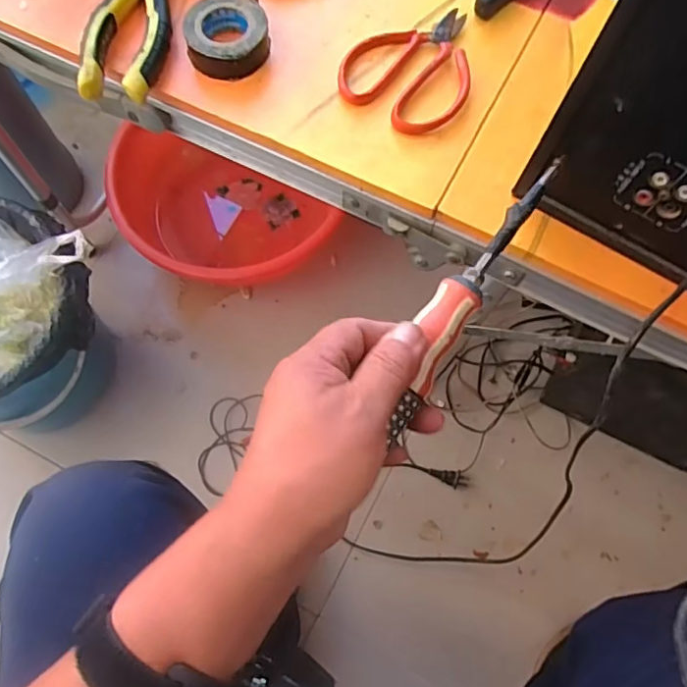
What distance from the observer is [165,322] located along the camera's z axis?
0.89 m

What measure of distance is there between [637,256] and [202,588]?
0.987 feet

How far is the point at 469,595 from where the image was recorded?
760 mm

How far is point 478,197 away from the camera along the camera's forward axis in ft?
1.14

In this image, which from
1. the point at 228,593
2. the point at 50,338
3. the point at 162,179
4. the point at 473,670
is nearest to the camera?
the point at 228,593

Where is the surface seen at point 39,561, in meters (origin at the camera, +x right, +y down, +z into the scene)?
(-0.193, 0.139, 0.331)

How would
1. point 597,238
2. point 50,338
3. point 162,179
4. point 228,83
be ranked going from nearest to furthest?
point 597,238, point 228,83, point 50,338, point 162,179

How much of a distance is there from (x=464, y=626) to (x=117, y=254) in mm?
789

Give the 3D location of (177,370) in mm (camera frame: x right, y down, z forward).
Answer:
(-266, 46, 865)

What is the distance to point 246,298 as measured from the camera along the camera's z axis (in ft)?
2.97

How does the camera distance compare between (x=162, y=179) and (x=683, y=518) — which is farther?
(x=162, y=179)

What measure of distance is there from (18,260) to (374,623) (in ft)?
2.15

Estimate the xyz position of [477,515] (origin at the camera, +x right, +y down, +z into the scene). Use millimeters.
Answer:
(199, 258, 801)

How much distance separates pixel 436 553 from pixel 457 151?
1.971ft

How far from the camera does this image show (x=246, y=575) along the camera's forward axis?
0.22 meters

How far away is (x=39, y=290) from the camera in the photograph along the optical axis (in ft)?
2.26

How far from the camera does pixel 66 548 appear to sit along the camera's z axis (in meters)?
0.34

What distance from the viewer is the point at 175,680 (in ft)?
0.70

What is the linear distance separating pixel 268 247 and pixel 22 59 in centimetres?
53.7

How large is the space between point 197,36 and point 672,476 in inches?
32.45

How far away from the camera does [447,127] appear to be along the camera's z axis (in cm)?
36.6

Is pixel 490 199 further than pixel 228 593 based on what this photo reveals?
Yes

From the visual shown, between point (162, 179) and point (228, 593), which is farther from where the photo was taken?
point (162, 179)
